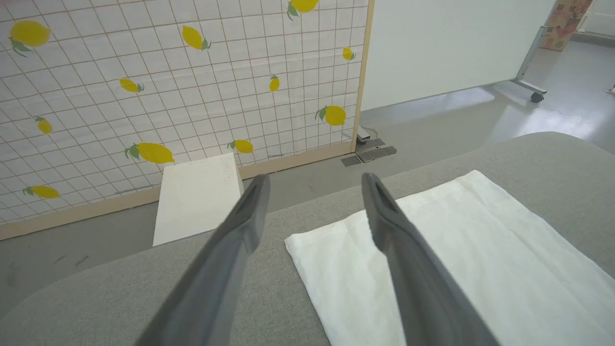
foreground pick, the spot at (284, 114) vs the white board at pixel (196, 197): the white board at pixel (196, 197)
the lemon-patterned partition at pixel (168, 86) depth from viewpoint: 60.0 cm
closer to viewer the spot at (510, 248) vs the spot at (495, 161): the spot at (510, 248)
